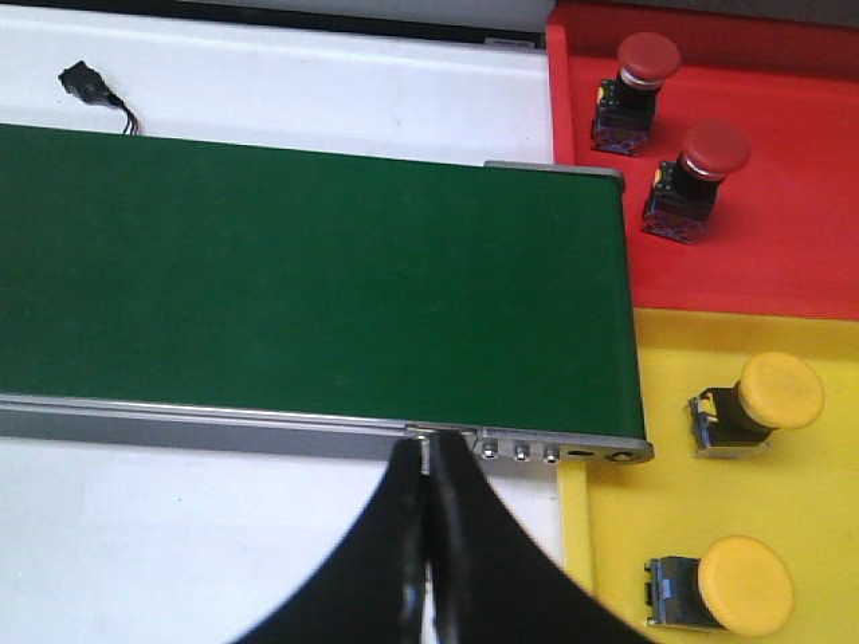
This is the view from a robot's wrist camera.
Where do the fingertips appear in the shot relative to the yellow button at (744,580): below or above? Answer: Above.
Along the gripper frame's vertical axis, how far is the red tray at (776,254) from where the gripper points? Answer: Down by 4.9 centimetres.
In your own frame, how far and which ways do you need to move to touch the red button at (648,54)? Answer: Right by 13.0 centimetres, then up by 7.2 centimetres, then forward by 33.3 centimetres.
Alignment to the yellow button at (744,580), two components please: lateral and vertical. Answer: Right by 12.3 centimetres, then down by 12.4 centimetres.
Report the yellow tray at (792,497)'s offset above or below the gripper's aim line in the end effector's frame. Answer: Down by 15.1 centimetres.
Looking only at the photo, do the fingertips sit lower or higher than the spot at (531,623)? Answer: Higher.
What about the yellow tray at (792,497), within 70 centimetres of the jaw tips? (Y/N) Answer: Y.
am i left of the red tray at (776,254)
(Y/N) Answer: Y.
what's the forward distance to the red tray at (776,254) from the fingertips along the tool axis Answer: ~32.0 centimetres.
